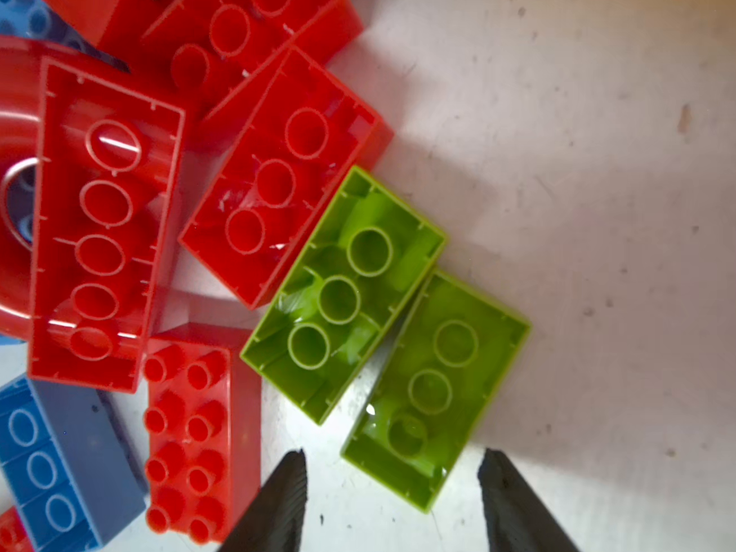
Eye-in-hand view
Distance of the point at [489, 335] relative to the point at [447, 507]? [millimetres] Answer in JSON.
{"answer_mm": 61}

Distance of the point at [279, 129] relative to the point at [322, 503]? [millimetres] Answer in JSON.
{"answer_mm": 124}

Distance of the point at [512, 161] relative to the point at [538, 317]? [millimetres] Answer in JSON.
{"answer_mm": 47}

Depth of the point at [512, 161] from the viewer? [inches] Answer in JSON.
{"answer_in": 4.5}

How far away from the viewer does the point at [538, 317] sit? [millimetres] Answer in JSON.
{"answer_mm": 117}

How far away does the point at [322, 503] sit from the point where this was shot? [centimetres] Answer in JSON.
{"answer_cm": 14.6}

